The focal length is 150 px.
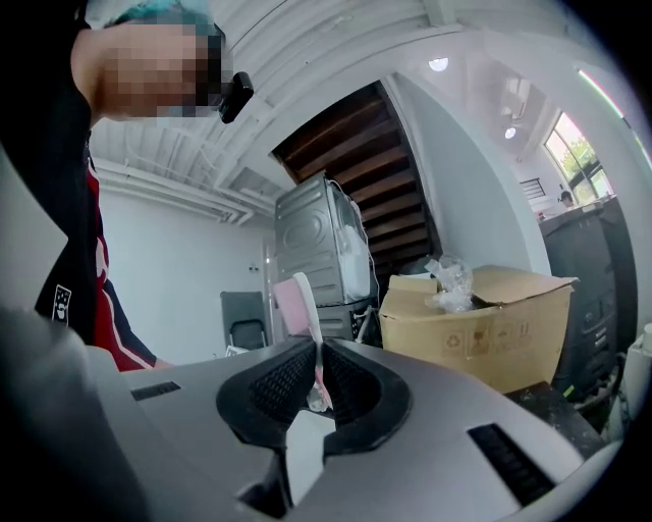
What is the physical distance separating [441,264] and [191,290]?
7.689 feet

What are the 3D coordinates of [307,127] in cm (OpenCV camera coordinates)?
(-18.7, -139.6, 132.5)

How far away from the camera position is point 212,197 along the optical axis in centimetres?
160.9

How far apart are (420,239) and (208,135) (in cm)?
282.8

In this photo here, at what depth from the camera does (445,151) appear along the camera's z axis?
0.746 metres

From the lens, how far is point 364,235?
1130 mm

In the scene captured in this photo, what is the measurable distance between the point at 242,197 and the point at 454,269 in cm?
220.5

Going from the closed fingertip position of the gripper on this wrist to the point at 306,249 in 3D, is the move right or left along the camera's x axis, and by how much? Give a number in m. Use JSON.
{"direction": "left", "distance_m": 0.106}

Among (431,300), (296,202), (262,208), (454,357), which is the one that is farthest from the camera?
(262,208)

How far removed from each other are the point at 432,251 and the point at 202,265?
3.188 meters

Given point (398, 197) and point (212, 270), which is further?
point (212, 270)

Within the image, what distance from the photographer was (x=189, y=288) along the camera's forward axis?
1.531 meters

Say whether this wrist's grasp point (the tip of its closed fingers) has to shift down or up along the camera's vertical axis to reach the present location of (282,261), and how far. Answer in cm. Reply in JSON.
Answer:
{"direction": "up", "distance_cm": 4.6}

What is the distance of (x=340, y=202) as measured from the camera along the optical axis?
3.290 ft

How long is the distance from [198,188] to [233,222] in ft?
2.520

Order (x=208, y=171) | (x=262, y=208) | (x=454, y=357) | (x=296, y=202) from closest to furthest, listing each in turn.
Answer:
(x=454, y=357) < (x=296, y=202) < (x=208, y=171) < (x=262, y=208)

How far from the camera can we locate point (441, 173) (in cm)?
101.2

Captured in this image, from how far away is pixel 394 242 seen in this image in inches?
81.62

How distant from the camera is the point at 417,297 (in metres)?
0.615

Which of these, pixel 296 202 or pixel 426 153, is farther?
pixel 426 153

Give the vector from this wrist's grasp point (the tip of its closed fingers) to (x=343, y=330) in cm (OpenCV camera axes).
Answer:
(10.1, 29.8, 61.9)

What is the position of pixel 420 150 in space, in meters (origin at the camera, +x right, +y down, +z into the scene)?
(1.013, -1.170, 1.278)

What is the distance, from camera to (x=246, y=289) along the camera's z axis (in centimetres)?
219.8

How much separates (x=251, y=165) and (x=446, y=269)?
6.225 ft

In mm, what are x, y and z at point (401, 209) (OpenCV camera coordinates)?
(917, -607, 1678)

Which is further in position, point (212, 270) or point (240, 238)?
point (240, 238)

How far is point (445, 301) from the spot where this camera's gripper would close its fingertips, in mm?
444
